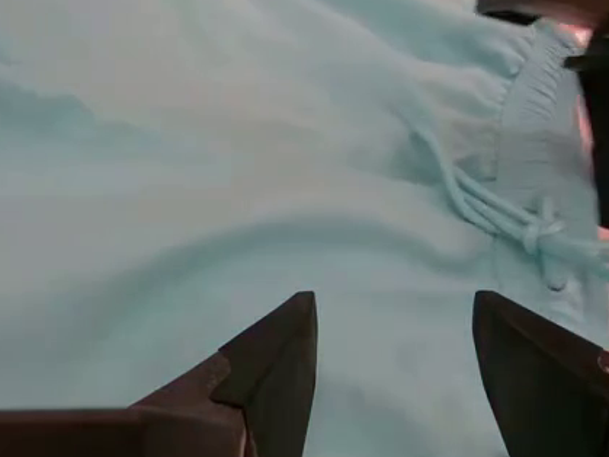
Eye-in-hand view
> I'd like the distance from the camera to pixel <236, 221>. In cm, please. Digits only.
22.5
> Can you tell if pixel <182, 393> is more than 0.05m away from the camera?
Yes
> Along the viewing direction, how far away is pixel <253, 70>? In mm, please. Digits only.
293
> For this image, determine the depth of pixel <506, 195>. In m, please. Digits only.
0.282
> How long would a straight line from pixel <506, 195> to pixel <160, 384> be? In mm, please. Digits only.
220
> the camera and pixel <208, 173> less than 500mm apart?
Yes
